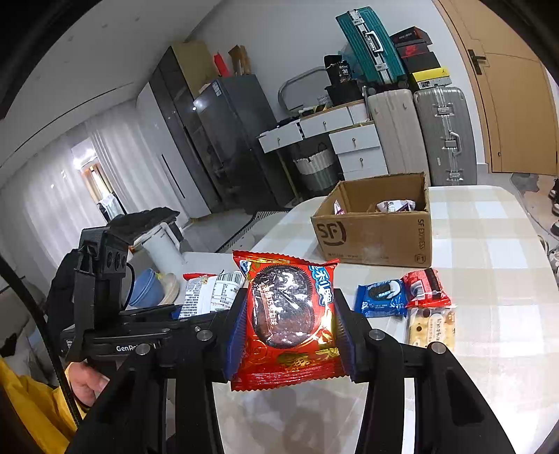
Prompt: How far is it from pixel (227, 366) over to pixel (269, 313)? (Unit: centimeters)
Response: It's about 4.2 cm.

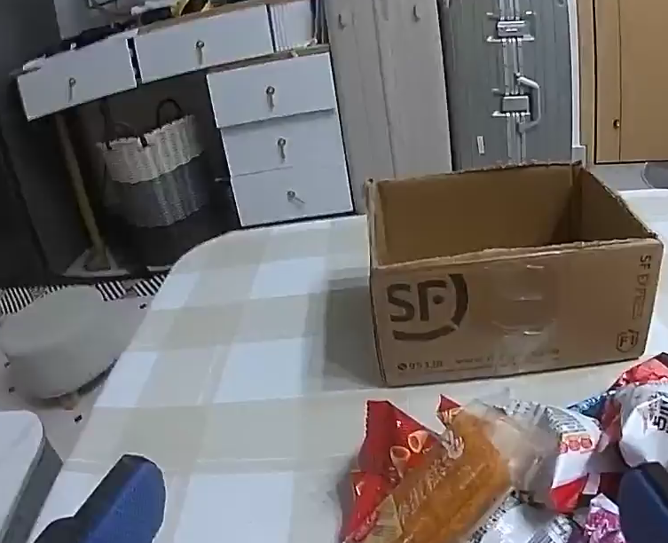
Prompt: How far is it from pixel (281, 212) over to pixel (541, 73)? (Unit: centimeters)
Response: It's about 90.6 cm.

